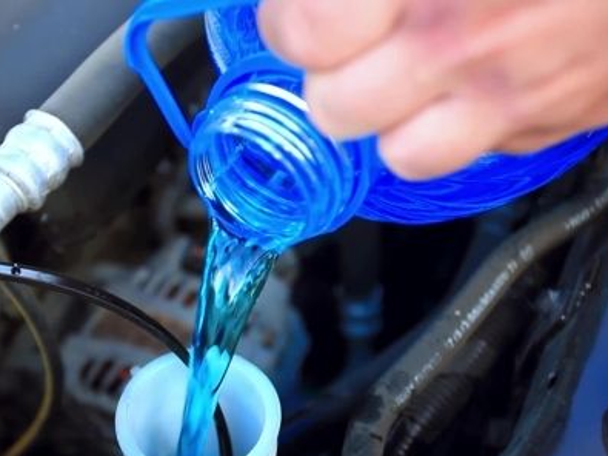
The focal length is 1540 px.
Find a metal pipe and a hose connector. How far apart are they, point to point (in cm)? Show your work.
Metal pipe: at (11, 165), depth ≈ 48.7 cm
Hose connector: at (34, 157), depth ≈ 49.6 cm
Difference across the image ≈ 0.7 cm
Depth difference = 49.6 − 48.7 = 0.9 cm
Total distance = √(difference across the image² + depth difference²) = √(0.7² + 0.9²) = 1.1 cm
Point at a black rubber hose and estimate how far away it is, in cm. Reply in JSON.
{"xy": [117, 310], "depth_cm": 49.9}
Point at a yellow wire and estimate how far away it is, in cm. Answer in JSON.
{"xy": [45, 395], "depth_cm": 61.3}
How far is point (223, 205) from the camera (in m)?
0.457
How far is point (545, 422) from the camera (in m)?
0.511
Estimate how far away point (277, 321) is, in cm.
67.4
